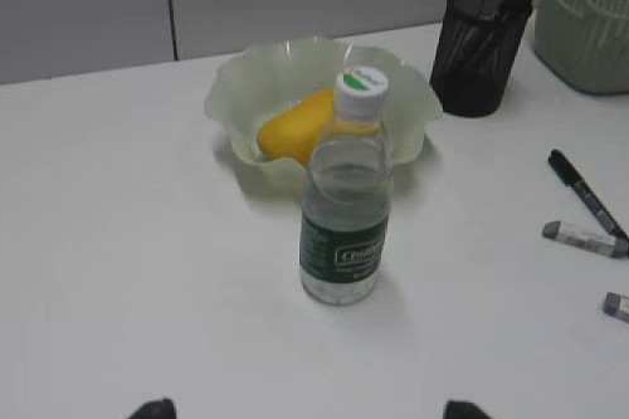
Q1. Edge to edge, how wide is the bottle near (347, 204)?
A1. Looks like 5.2 cm.

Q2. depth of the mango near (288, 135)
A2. I'd estimate 53.6 cm.

